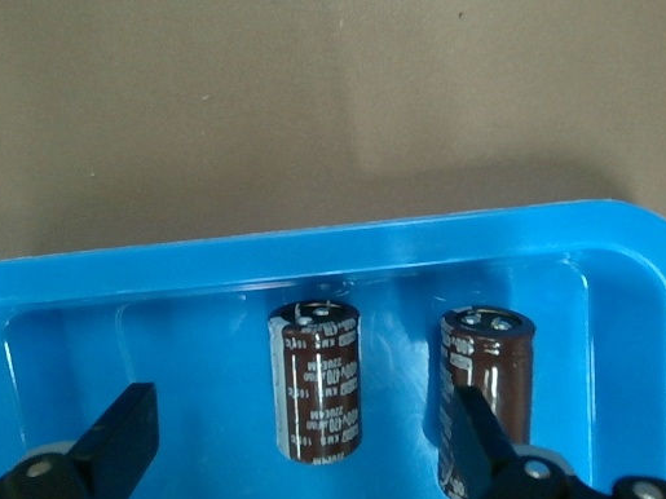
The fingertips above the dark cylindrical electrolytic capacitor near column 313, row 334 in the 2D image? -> No.
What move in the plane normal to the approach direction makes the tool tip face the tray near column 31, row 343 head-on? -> Adjust 10 centimeters left and 1 centimeter up.
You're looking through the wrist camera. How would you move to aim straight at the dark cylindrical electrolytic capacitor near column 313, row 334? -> 0 centimeters right and 3 centimeters up, roughly.
